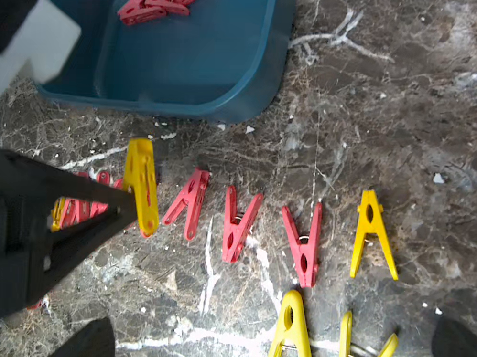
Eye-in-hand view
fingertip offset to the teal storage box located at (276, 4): right: 0 centimeters, up: 7 centimeters, forward: 18 centimeters
